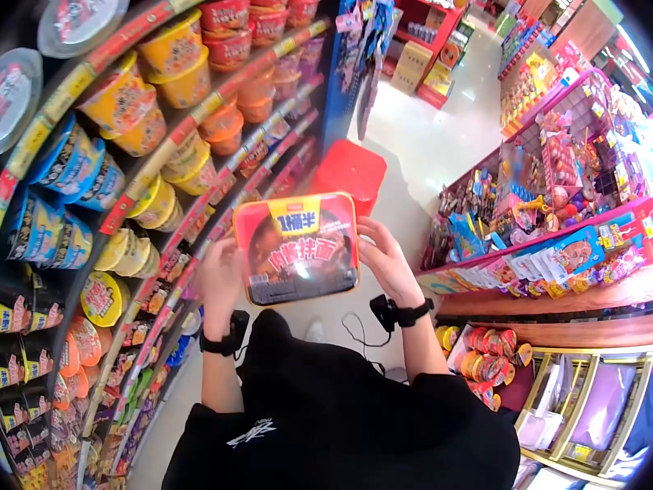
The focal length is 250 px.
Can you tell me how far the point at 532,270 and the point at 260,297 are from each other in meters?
0.796

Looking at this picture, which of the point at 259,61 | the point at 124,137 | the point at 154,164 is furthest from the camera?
the point at 259,61

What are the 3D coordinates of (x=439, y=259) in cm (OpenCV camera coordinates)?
(64.7, 8.2, 133.4)

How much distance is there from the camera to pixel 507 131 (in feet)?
6.021

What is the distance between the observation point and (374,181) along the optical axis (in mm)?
1143

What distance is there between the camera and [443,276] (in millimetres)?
1160

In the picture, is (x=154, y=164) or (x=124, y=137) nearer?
(x=124, y=137)

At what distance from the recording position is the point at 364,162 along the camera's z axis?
1.097 meters

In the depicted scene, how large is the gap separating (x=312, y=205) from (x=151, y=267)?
485 mm

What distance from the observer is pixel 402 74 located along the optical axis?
1.697 meters

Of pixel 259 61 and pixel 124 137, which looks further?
pixel 259 61

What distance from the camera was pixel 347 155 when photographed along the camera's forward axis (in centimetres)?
108.0

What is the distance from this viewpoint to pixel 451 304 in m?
1.402

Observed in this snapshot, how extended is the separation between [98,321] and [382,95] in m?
2.514

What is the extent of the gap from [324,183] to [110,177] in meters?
0.834

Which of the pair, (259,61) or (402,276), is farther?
(259,61)

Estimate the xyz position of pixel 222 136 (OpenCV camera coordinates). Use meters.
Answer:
(-0.287, -0.301, 0.606)

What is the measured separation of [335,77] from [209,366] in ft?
3.319

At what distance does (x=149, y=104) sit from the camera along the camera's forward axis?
30.8 centimetres

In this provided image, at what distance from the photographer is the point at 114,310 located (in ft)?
1.479

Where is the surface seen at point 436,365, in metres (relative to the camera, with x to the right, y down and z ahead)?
(0.194, 0.209, 0.372)

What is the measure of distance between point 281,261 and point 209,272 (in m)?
0.118

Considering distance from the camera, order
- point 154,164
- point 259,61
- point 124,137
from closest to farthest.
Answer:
point 124,137, point 154,164, point 259,61
